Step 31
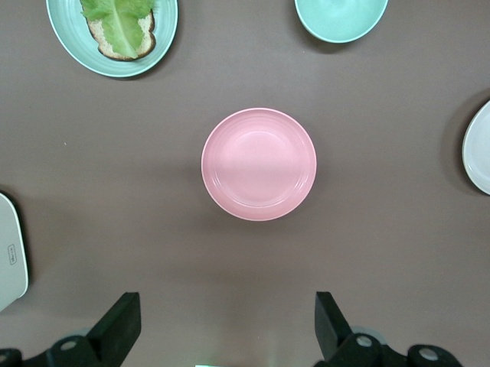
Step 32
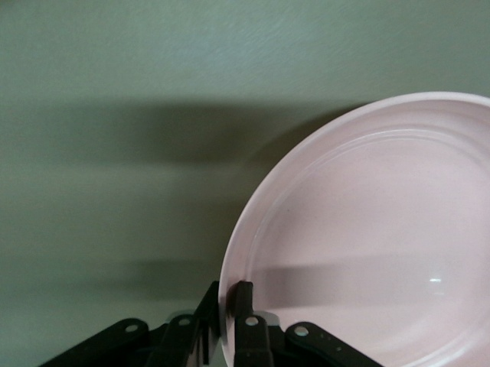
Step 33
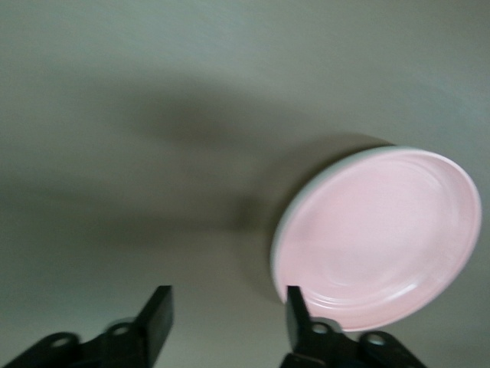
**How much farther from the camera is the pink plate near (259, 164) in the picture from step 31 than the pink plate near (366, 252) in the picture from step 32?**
36.9 cm

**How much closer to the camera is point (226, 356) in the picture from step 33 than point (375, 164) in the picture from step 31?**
19.0 cm

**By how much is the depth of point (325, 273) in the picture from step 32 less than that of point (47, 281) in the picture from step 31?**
44.1 cm

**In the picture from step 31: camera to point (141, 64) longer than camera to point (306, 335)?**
Nope

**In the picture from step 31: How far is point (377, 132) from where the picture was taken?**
~51.5 cm

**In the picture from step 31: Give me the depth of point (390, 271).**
~58.7 cm

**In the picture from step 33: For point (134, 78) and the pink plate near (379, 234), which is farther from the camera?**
The pink plate near (379, 234)

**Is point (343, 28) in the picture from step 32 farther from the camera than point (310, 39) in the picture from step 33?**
Nope

